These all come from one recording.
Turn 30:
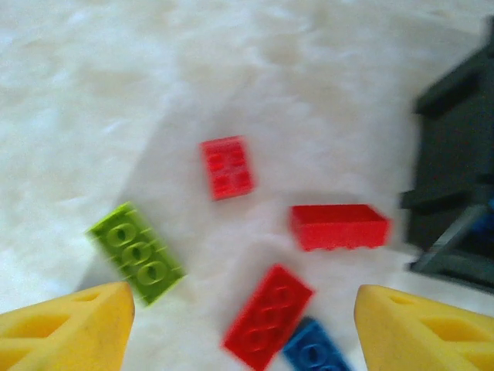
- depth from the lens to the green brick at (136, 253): 20.0 centimeters
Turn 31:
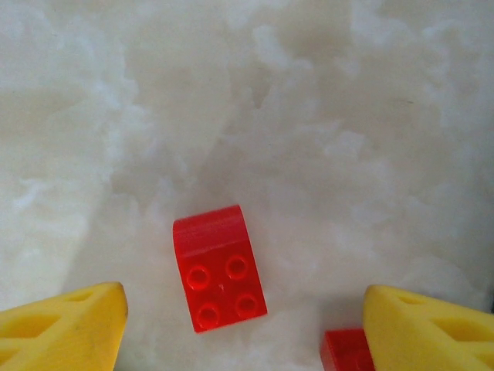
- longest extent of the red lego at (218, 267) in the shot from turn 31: 4.9 centimeters
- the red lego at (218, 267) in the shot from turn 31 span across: 3.0 centimeters
